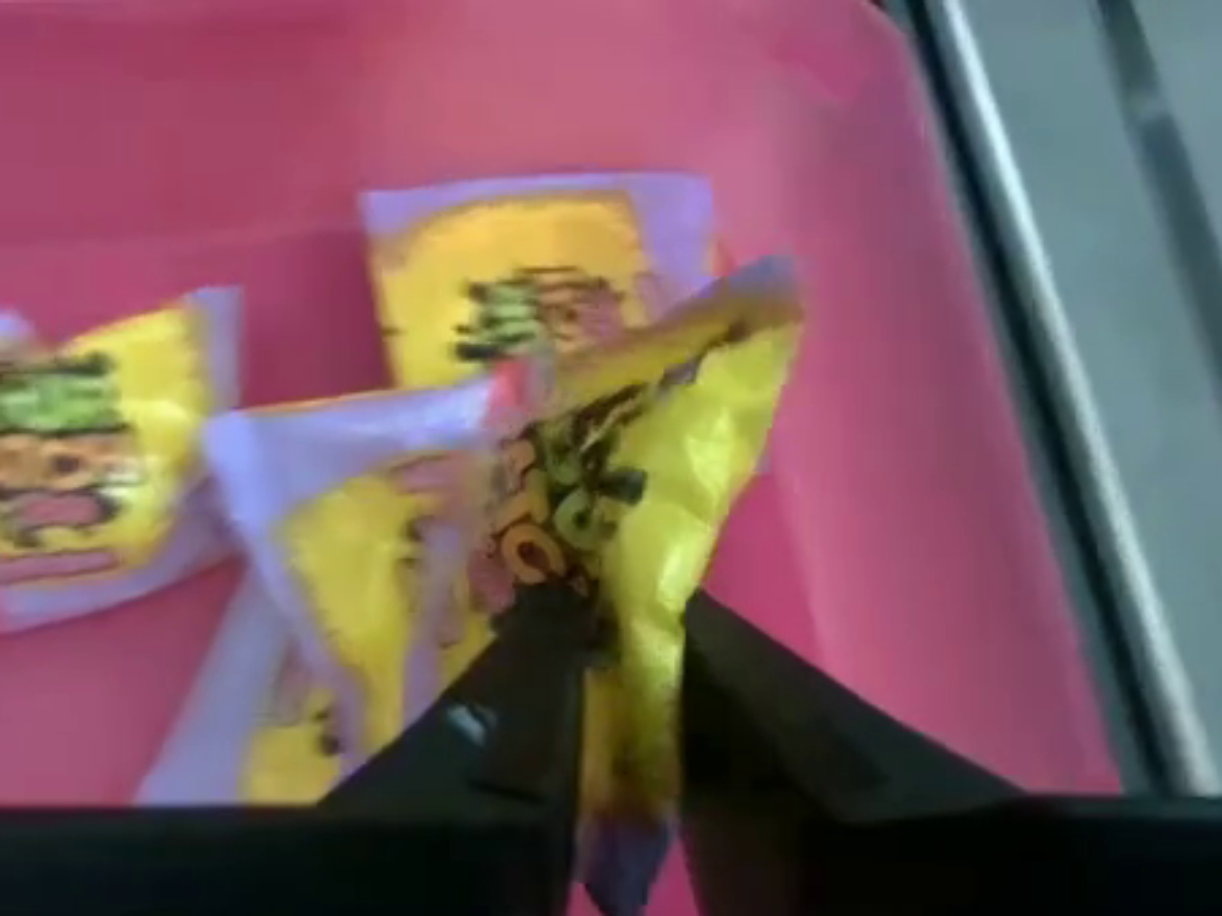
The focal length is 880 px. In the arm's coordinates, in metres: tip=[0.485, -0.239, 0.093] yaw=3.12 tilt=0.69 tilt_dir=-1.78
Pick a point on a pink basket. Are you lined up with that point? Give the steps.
Pink basket: pixel (52, 158)
Where the gripper would land if lowered straight down: (637, 625)
Error right in the picture ≈ -0.113 m
Error up in the picture ≈ 0.112 m
Picture right, in the arm's axes = (cos(yaw), sin(yaw)) = (cos(3.12), sin(3.12)) = (-1.000, 0.022)
Picture up, in the arm's axes = (-sin(yaw), cos(yaw)) = (-0.022, -1.000)
Move = error right × picture right + error up × picture up = -0.113 × (-1.000, 0.022) + 0.112 × (-0.022, -1.000) = (0.111, -0.114) m
Goal = tip + move = (0.485, -0.239) + (0.111, -0.114) = (0.596, -0.353) m
Distance to move = √(0.111² + (-0.114)²) = 0.159 m
Lined up (within 0.02 m)? 0.159 ≥ 0.02, so no
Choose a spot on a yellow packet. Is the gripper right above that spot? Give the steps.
Yellow packet: pixel (521, 264)
Where the gripper would land if lowered straight down: (637, 625)
Error right in the picture ≈ -0.008 m
Error up in the picture ≈ 0.090 m
Picture right, in the arm's axes = (cos(yaw), sin(yaw)) = (cos(3.12), sin(3.12)) = (-1.000, 0.022)
Picture up, in the arm's axes = (-sin(yaw), cos(yaw)) = (-0.022, -1.000)
Move = error right × picture right + error up × picture up = -0.008 × (-1.000, 0.022) + 0.090 × (-0.022, -1.000) = (0.006, -0.090) m
Goal = tip + move = (0.485, -0.239) + (0.006, -0.090) = (0.491, -0.329) m
Distance to move = √(0.006² + (-0.090)²) = 0.090 m
Lined up (within 0.02 m)? 0.090 ≥ 0.02, so no
